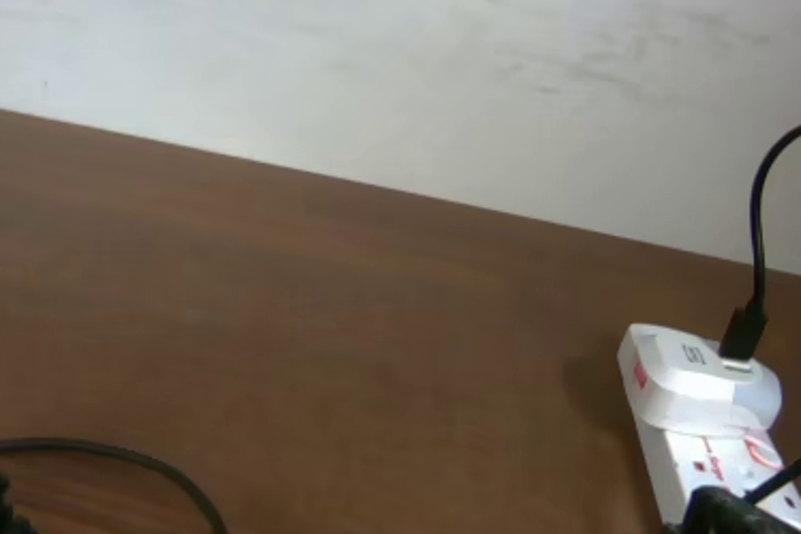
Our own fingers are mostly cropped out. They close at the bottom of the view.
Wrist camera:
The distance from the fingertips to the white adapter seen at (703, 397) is 12 inches.
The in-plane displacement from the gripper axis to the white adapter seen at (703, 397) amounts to 7 inches right and 5 inches down.
